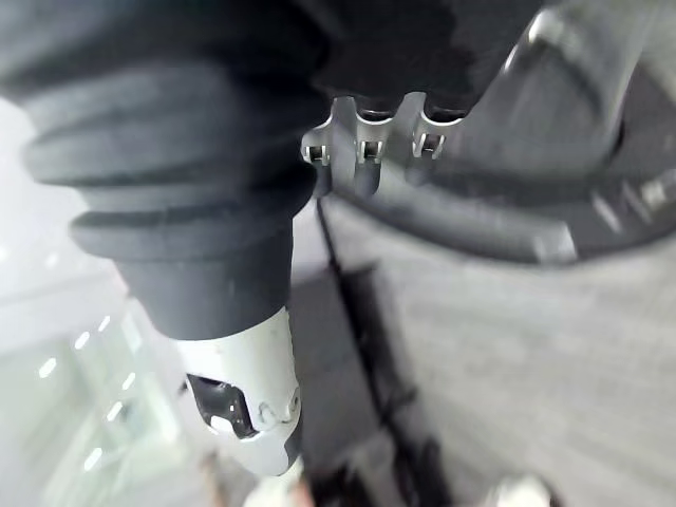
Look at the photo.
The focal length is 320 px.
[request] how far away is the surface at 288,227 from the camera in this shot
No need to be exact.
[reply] Roughly 8 cm.
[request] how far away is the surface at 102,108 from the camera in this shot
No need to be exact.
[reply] Roughly 5 cm.
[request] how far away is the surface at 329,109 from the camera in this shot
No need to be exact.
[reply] Roughly 7 cm.
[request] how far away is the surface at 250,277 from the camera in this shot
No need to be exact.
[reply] Roughly 7 cm.
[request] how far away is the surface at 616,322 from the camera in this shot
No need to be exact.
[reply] Roughly 70 cm.
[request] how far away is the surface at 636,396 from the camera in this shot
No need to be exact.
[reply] Roughly 72 cm.
